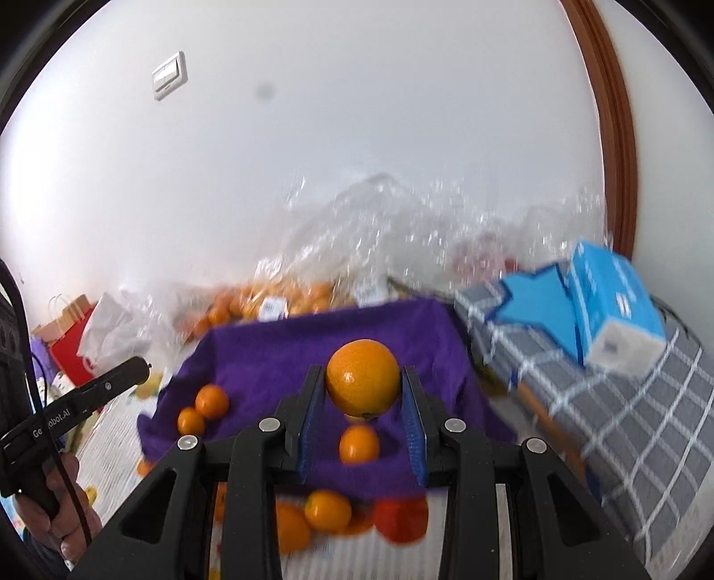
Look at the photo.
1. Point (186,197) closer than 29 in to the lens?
Yes
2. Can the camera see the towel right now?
Yes
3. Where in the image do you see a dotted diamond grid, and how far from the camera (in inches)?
Can't see any dotted diamond grid
